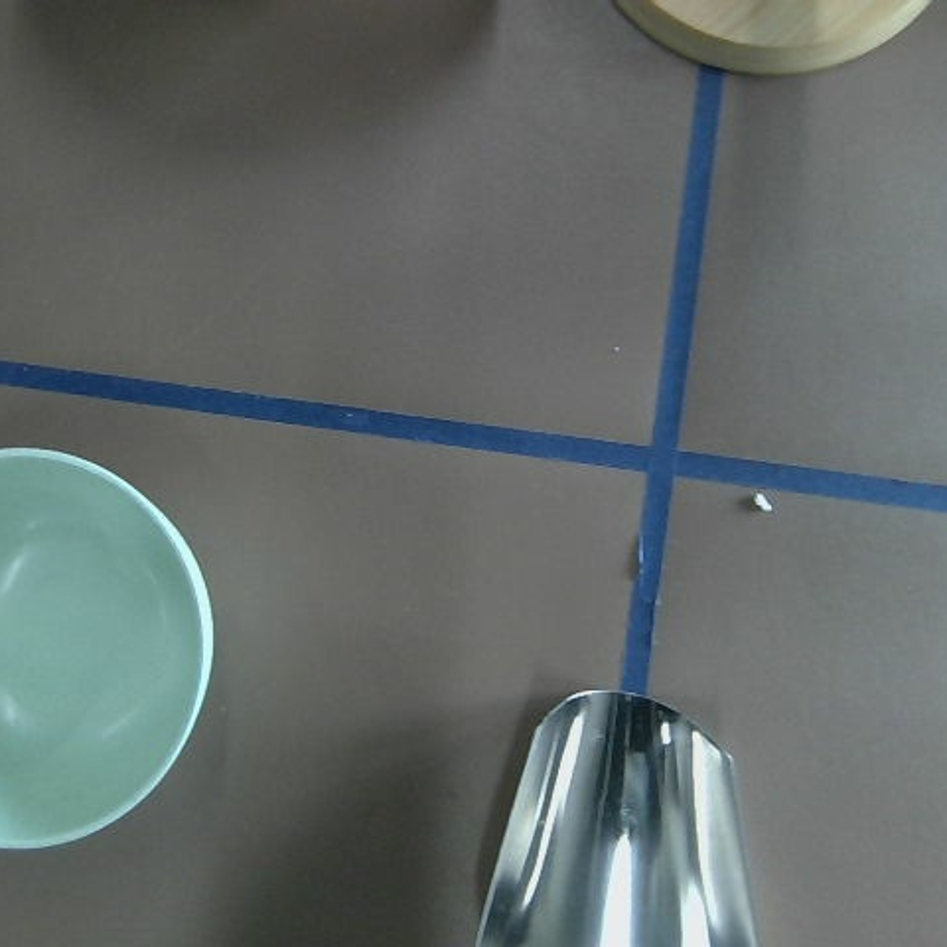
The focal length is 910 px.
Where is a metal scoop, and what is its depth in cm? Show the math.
Location: (624, 839)
Endpoints: (509, 818), (738, 818)
Size in pixels = 738 − 509 = 229 px
True size ≈ 8.3 cm
Distance = focal length × true size ÷ size in pixels = 910 × 8.3 ÷ 229 = 33.0 cm
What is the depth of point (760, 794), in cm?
34.0
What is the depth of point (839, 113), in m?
0.354
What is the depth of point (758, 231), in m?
0.354
